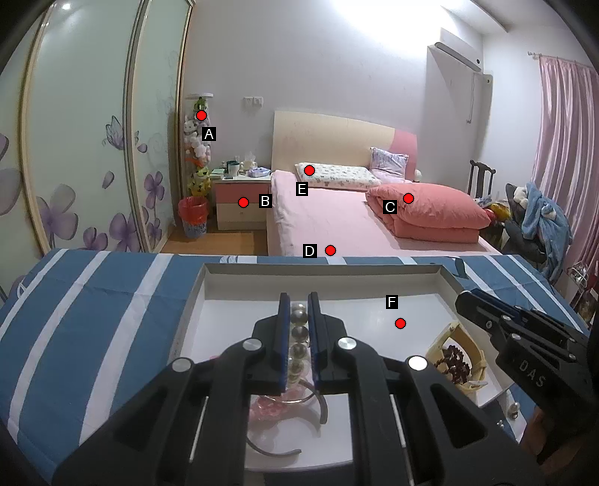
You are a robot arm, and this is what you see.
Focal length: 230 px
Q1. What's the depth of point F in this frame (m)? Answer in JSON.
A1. {"value_m": 0.23}

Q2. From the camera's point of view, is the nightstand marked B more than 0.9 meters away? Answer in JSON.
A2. {"value": true}

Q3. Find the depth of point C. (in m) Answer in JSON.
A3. {"value_m": 1.09}

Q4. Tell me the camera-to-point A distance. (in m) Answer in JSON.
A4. {"value_m": 1.54}

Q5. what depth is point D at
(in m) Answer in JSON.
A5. {"value_m": 0.97}

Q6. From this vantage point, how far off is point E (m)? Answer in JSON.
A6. {"value_m": 1.76}

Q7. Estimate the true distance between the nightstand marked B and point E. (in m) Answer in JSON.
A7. {"value_m": 0.58}

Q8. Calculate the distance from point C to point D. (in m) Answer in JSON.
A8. {"value_m": 0.52}

